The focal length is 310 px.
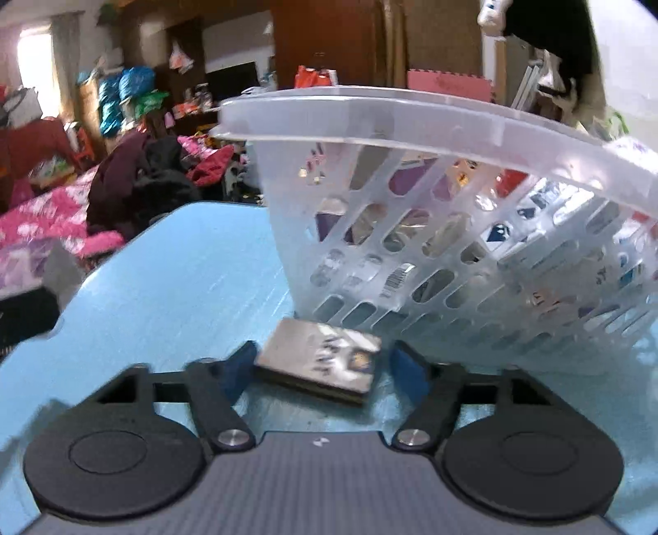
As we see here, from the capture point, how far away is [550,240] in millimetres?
94

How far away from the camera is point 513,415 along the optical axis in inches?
2.22

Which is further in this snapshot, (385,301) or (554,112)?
(554,112)

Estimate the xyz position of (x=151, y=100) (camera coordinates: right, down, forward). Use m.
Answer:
(-1.645, -1.659, 2.225)

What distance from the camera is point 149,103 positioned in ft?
7.27

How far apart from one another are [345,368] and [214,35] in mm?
3474

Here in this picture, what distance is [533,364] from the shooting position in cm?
13.2

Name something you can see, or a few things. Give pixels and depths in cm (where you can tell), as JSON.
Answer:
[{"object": "clear plastic basket", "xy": [411, 107]}, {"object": "table", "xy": [185, 268], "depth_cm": 23.5}, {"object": "flat silvery pack", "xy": [317, 358], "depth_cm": 12.6}]

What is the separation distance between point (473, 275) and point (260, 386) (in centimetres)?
10.5

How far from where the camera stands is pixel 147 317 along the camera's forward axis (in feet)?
0.61

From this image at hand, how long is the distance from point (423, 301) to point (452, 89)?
8.654 ft

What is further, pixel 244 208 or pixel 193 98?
pixel 193 98

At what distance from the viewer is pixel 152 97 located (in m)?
2.23

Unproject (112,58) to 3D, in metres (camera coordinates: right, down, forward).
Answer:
(-2.324, -2.372, 2.093)

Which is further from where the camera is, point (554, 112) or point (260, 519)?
point (554, 112)

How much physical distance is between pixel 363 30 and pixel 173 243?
2237 mm

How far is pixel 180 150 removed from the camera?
3.138ft

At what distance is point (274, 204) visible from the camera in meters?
0.13
